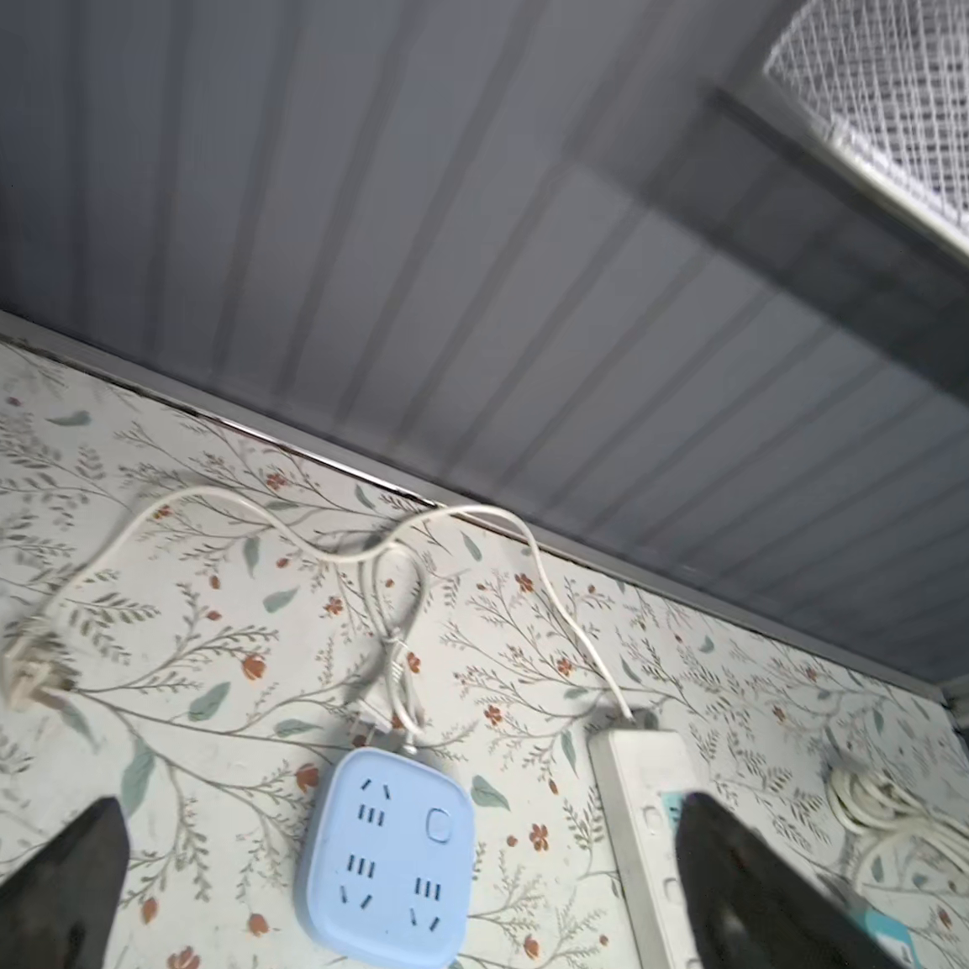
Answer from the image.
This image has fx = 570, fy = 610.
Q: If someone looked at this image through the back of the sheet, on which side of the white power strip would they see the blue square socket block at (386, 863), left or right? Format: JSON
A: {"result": "right"}
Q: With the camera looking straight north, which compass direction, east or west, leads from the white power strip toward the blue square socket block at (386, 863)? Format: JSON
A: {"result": "west"}
